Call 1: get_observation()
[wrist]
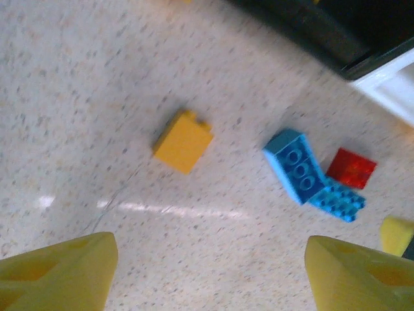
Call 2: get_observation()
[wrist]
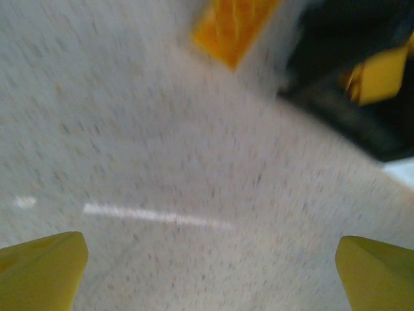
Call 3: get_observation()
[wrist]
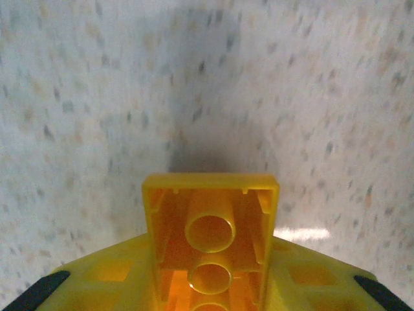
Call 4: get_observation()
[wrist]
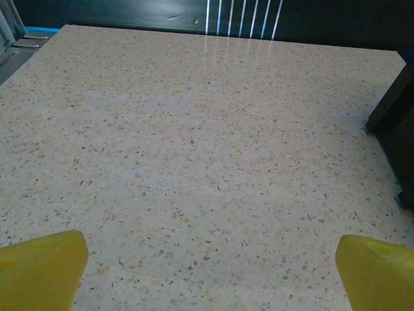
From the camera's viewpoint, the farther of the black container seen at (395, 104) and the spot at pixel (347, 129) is the spot at pixel (347, 129).
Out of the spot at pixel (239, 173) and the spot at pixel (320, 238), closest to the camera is the spot at pixel (320, 238).
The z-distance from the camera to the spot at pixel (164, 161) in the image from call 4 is 224 millimetres.
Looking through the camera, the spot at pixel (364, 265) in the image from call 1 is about 68 millimetres away.
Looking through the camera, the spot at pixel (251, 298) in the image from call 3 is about 78 millimetres away.
